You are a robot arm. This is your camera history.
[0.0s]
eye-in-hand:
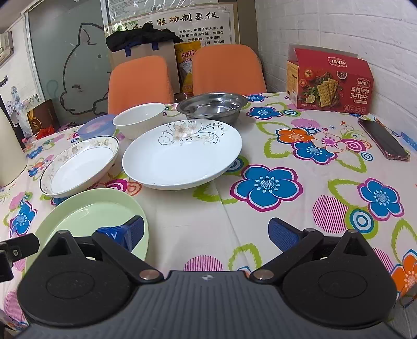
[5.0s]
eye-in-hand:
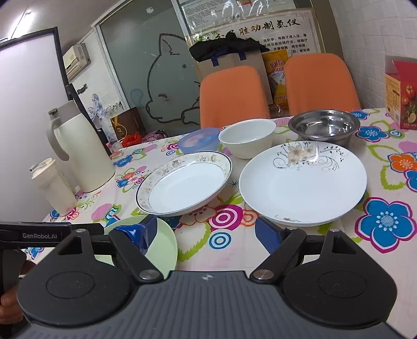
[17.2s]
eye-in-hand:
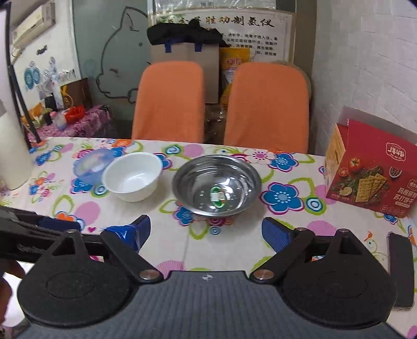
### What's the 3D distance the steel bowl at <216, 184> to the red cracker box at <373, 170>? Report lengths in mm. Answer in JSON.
{"value_mm": 289}

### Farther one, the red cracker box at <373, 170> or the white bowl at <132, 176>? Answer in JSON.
{"value": "white bowl"}

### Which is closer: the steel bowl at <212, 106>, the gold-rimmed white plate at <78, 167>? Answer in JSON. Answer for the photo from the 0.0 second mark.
{"value": "gold-rimmed white plate"}

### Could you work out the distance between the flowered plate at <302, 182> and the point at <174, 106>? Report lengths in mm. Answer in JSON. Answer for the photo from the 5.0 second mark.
{"value_mm": 1547}

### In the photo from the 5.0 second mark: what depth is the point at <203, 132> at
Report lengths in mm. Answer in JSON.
{"value_mm": 462}

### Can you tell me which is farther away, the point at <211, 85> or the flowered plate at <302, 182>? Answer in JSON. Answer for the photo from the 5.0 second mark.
{"value": "point at <211, 85>"}

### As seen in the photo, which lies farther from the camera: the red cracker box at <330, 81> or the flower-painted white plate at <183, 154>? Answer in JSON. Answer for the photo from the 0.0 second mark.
{"value": "red cracker box"}

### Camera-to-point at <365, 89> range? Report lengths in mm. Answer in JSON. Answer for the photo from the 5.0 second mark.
{"value_mm": 760}

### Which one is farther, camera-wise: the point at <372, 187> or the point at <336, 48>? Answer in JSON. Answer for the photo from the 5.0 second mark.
{"value": "point at <336, 48>"}

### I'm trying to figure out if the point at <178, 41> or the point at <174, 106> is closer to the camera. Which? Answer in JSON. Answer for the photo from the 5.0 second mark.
{"value": "point at <178, 41>"}

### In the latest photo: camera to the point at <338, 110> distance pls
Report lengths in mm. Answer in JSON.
{"value_mm": 686}

